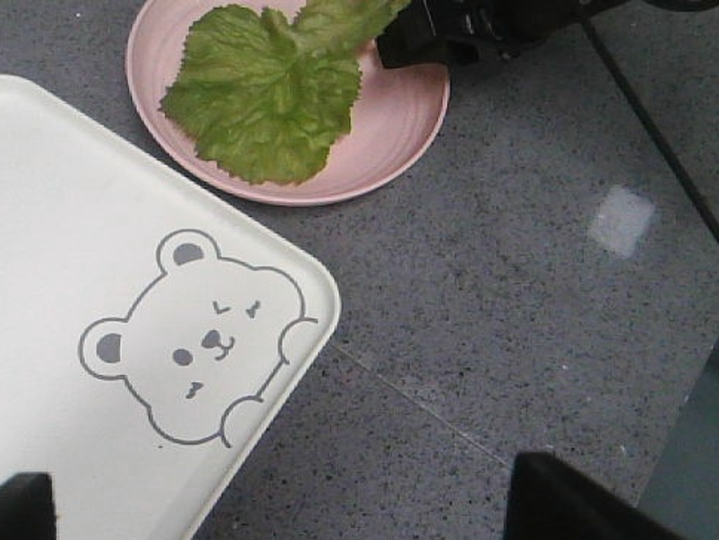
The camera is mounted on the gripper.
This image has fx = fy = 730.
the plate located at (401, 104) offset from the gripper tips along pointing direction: 38.5 centimetres
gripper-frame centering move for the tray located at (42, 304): Left: 12.2 centimetres, down: 6.4 centimetres
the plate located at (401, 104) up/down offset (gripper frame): Up: 3.1 centimetres
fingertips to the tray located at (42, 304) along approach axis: 27.6 centimetres
